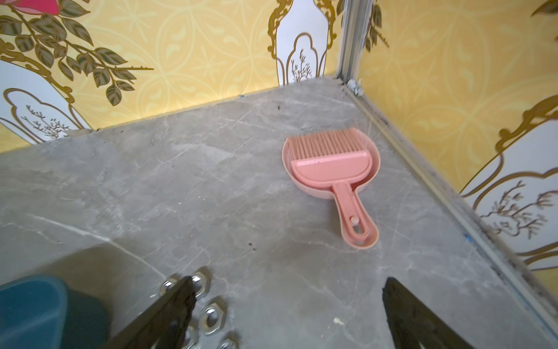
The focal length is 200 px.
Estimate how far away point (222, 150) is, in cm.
35.9
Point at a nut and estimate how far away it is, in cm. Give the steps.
Pixel: (212, 310)
Opposite edges: (201, 317), (224, 320)
Apparent size = sqrt((224 - 201)**2 + (320 - 317)**2) = 23 px
True size ~ 2.5 cm
Depth = focal length * true size / apparent size = 200 * 2.5 / 23 = 21.7 cm
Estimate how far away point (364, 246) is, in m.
0.207
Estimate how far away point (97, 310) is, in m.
0.203
